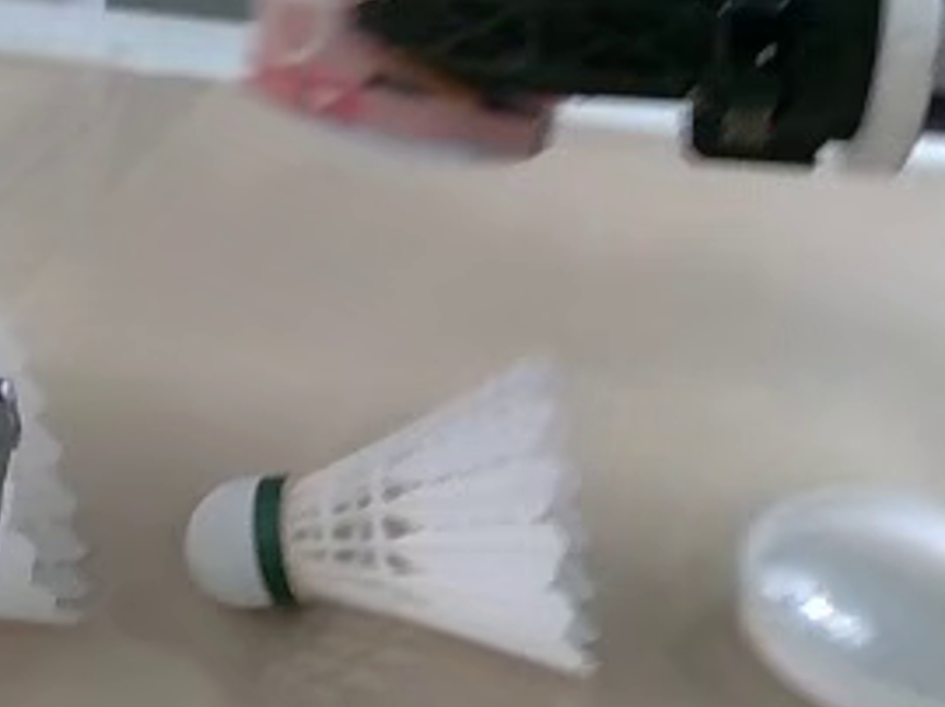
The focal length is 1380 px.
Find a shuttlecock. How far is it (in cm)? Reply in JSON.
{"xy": [449, 530], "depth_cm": 27.6}
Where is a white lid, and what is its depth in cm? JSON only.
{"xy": [883, 607], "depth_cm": 28.9}
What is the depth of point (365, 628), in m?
0.28
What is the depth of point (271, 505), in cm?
27.3
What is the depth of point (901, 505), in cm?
30.9
